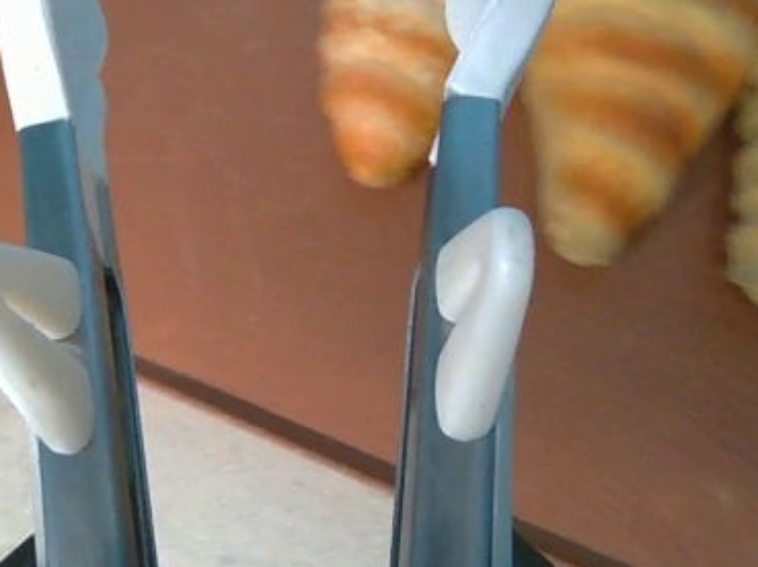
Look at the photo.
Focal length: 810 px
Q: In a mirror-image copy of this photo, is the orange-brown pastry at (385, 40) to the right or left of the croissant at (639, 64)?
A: right
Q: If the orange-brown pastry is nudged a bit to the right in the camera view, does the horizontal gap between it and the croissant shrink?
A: yes
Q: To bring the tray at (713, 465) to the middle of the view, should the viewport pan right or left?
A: right
